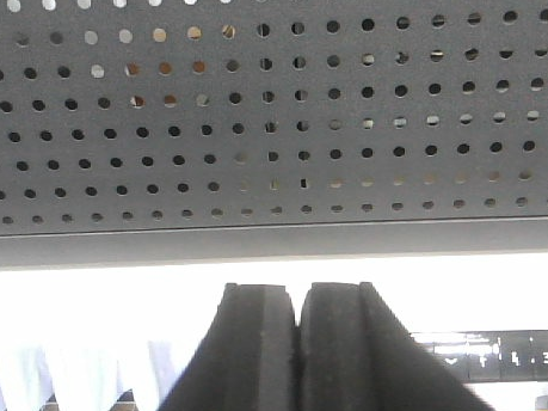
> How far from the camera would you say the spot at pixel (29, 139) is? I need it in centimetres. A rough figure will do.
30
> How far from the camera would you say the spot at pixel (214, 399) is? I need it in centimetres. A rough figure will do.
8
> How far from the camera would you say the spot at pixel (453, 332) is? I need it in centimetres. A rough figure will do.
30
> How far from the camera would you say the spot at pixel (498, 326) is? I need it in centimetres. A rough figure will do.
30
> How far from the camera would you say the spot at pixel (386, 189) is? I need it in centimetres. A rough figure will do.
30
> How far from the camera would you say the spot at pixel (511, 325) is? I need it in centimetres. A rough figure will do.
30
